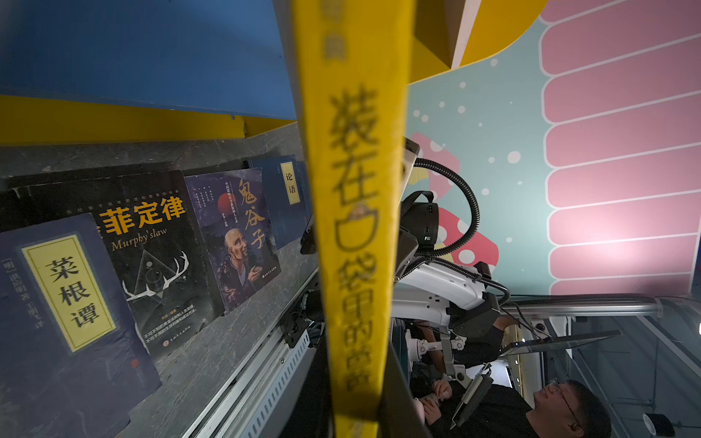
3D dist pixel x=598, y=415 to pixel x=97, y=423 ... 54 in.
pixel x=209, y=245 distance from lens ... 15 in.
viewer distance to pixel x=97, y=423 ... 9 in.
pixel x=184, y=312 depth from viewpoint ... 13 in.
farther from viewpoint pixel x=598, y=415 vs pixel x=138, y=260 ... Pixel x=598, y=415.
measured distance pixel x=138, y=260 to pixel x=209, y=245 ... 4 in.
